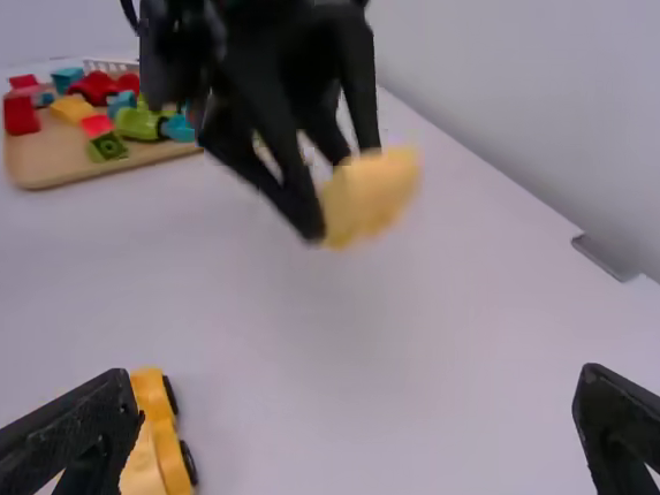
Ignoring left-right and up-down, how far ahead of the fingers along the gripper's axis is the truck at (x=150, y=469)?
8 cm
How far must the jaws travel forward to reach the level of the yellow block at (x=373, y=191)?
8 cm
Gripper-frame vertical error to the truck at (x=150, y=469)?
down by 14 cm
Compared with the jaws, is the truck at (x=150, y=469) on the left or the right?
left
